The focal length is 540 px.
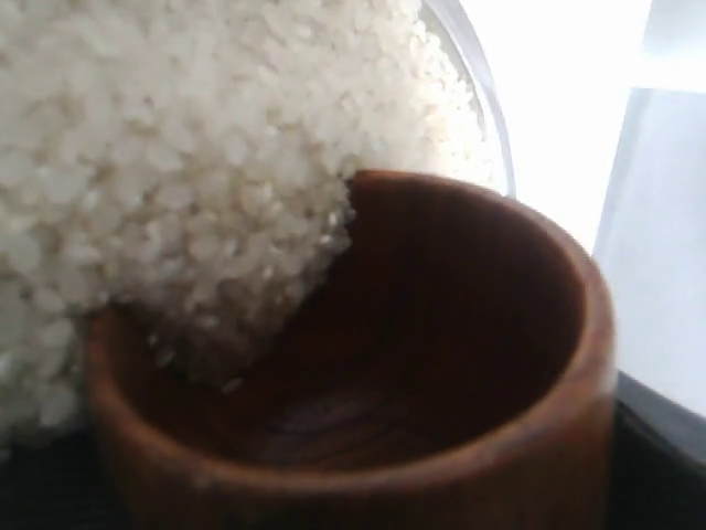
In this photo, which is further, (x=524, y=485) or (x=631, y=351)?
(x=631, y=351)

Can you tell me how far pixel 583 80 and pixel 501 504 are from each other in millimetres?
242

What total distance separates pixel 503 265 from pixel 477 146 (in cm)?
7.4

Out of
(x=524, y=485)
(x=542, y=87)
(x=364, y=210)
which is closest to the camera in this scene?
(x=524, y=485)

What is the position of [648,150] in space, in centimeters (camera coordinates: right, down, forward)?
(25.6, -7.9, 47.4)

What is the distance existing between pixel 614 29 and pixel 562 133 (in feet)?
0.23

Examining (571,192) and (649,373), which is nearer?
(571,192)

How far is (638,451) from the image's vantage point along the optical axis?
0.07 m

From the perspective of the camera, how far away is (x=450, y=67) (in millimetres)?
150

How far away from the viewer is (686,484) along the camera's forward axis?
0.07m

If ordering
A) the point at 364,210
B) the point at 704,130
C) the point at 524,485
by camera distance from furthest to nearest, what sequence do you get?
the point at 704,130, the point at 364,210, the point at 524,485

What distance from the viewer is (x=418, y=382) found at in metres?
0.12

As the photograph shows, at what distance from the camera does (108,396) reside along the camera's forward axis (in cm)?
7.0

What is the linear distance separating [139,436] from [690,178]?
19.55 inches

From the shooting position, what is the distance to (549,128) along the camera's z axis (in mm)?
244

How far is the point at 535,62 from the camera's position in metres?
0.22

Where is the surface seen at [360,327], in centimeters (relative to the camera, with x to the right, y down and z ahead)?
(0.2, 1.9, 11.9)

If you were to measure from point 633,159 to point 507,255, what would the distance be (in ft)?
1.46

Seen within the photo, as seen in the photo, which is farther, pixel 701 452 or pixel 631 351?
pixel 631 351

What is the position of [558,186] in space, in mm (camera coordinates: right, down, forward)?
(99, -27, 262)

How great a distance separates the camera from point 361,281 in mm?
119

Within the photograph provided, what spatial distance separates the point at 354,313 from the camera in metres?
0.12

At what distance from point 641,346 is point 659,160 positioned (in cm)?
15.8
